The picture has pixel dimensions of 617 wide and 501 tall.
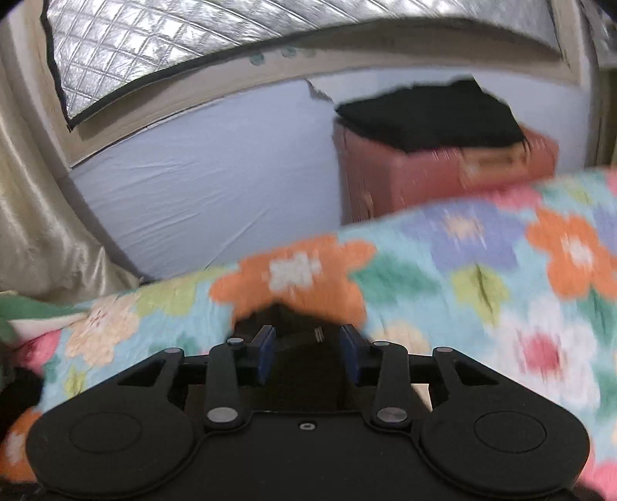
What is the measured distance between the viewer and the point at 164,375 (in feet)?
0.228

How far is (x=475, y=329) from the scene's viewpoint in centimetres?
22.1

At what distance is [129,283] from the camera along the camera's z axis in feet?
2.158

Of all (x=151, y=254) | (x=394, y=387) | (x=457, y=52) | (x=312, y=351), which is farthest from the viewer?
(x=151, y=254)

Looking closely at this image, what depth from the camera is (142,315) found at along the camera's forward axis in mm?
315

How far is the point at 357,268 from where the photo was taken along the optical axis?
0.301 metres

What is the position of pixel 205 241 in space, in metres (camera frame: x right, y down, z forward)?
(-0.271, -0.072, 0.744)

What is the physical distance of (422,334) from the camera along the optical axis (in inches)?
9.19

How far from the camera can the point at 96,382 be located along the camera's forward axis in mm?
246

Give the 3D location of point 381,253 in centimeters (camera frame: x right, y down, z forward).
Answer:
(8.3, -1.7, 30.9)

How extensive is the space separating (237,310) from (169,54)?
54.5cm

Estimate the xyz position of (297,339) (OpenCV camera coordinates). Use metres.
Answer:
(-0.007, 0.063, 0.248)

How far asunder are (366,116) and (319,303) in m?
0.335

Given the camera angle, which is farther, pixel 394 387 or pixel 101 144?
pixel 101 144

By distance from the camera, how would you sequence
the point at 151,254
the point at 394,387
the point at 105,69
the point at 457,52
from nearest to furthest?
the point at 394,387 < the point at 105,69 < the point at 457,52 < the point at 151,254

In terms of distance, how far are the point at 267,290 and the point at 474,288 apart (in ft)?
0.706

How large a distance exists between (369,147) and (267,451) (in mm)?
451

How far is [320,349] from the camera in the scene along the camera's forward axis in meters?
0.237

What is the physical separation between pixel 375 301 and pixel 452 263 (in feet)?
0.316

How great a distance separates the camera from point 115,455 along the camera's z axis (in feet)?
0.125

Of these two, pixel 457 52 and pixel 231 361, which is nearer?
pixel 231 361

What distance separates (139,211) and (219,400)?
2.433 feet

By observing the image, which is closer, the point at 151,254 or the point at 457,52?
the point at 457,52
